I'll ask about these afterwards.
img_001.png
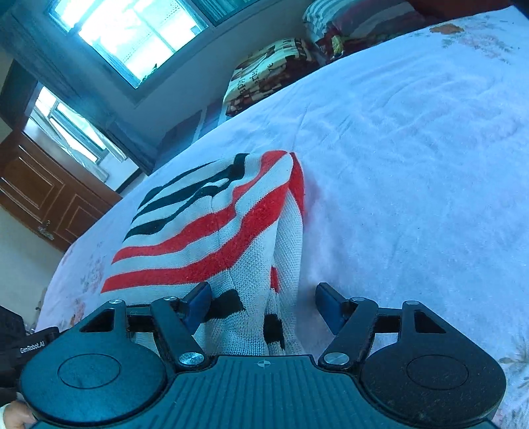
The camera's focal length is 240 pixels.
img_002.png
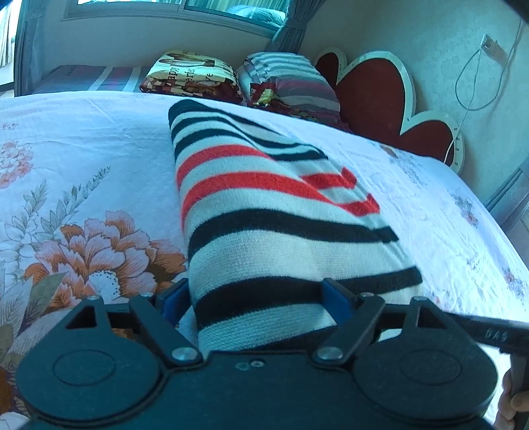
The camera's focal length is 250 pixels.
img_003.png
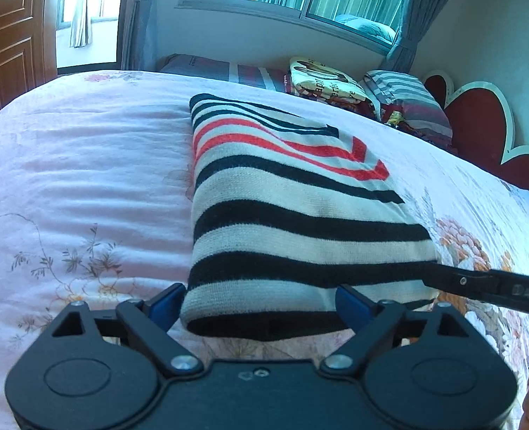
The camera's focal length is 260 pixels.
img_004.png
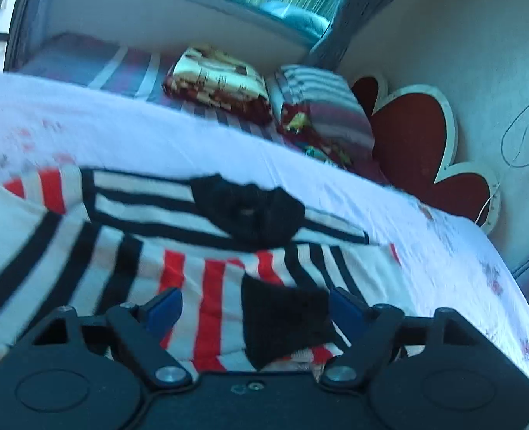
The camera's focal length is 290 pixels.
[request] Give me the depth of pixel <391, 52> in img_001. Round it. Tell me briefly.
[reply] Estimated at 0.26 metres.
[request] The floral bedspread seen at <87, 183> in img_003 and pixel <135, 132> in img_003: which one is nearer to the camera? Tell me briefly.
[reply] The floral bedspread seen at <87, 183> in img_003, it seems.
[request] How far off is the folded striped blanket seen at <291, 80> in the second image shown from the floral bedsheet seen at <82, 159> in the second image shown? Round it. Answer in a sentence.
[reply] It's about 1.24 metres.
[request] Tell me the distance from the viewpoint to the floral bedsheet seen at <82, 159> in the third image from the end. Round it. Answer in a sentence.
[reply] It's roughly 0.21 metres from the lens.
